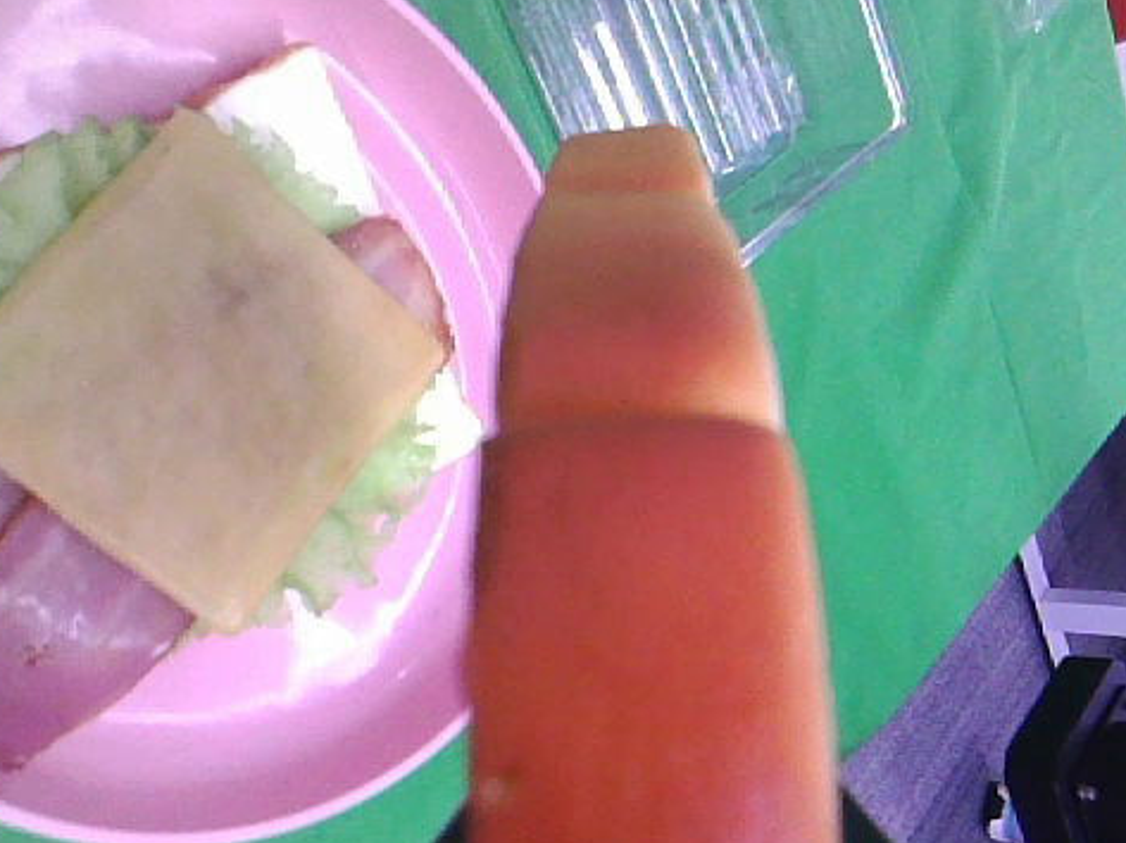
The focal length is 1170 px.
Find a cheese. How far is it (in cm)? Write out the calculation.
Pixel: (191, 372)
Opposite edges: (66, 518), (329, 243)
Span in the image = sqrt((329 - 66)**2 + (518 - 243)**2) = 381 px
Actual span ~ 8.3 cm
Depth = focal length * actual span / span in the image = 1170 * 8.3 / 381 = 25.5 cm
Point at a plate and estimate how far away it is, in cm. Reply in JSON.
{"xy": [255, 732], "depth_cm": 28.0}
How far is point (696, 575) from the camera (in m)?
0.064
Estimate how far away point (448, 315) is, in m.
0.312
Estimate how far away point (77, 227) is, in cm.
23.3
